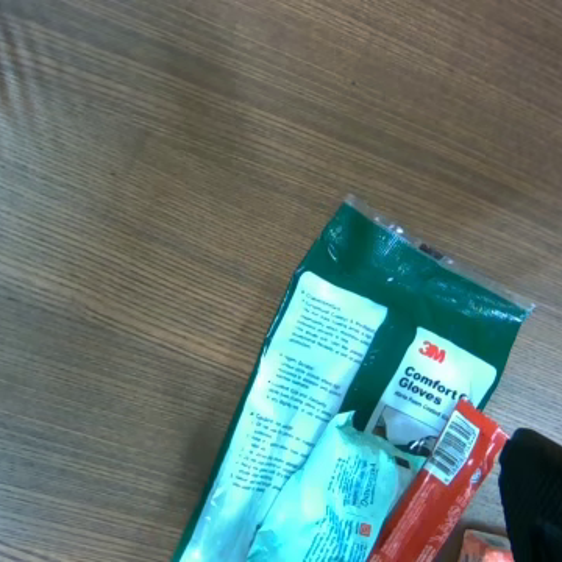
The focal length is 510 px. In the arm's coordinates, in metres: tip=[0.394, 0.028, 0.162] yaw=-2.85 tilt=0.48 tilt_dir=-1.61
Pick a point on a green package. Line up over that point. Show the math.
Green package: pixel (394, 333)
Where the gripper would land: (181, 345)
Gap right in the picture ≈ 0.113 m
Gap up in the picture ≈ 0.007 m
Picture right, in the arm's axes = (cos(yaw), sin(yaw)) = (cos(-2.85), sin(-2.85)) = (-0.958, -0.287)
Picture up, in the arm's axes = (-sin(yaw), cos(yaw)) = (0.287, -0.958)
Move = gap right * picture right + gap up * picture up = 0.113 * (-0.958, -0.287) + 0.007 * (0.287, -0.958) = (-0.106, -0.039) m
Goal = tip + move = (0.394, 0.028) + (-0.106, -0.039) = (0.288, -0.011) m
Length of the move = sqrt((-0.106)^2 + (-0.039)^2) = 0.113 m
Already lined up (within 0.02 m)? 0.113 >= 0.02, so no
